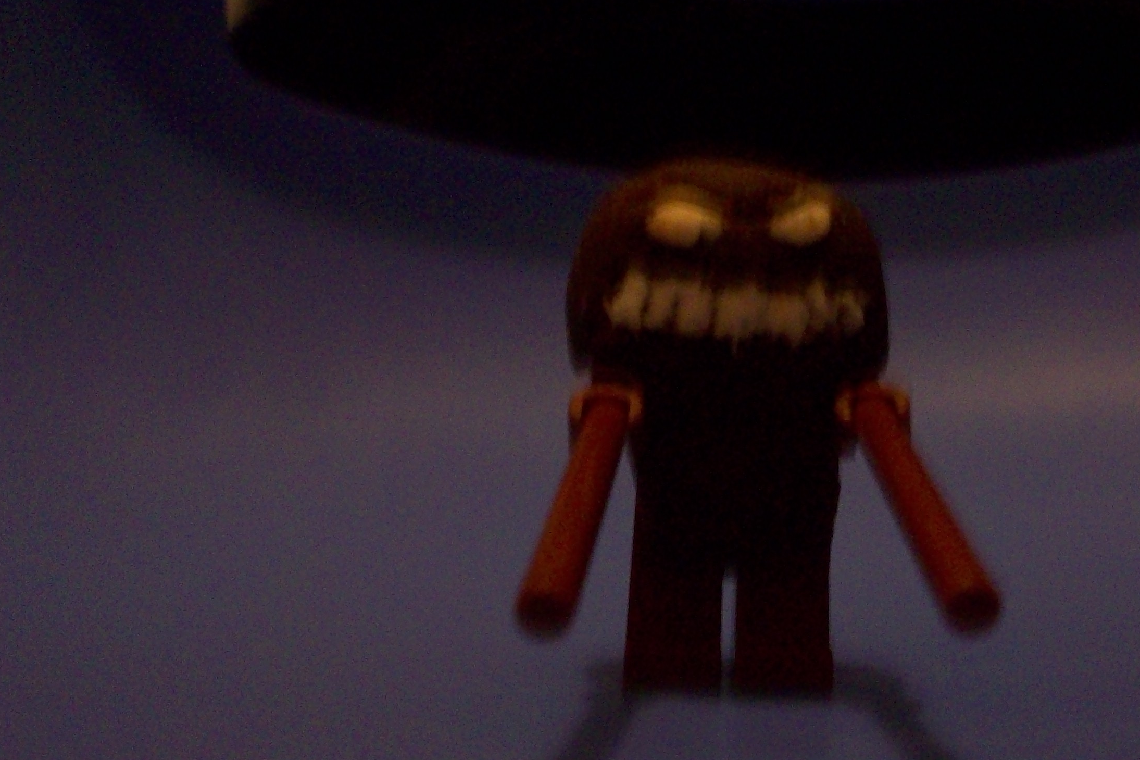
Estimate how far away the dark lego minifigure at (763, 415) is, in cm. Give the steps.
Edges: (756, 165), (756, 694)
Real size ~ 3.7 cm
Size in pixels = 694 - 165 = 529 px
Focal length ~ 1570 px
Distance = focal length * real size / size in pixels = 1570 * 3.7 / 529 = 11.0 cm
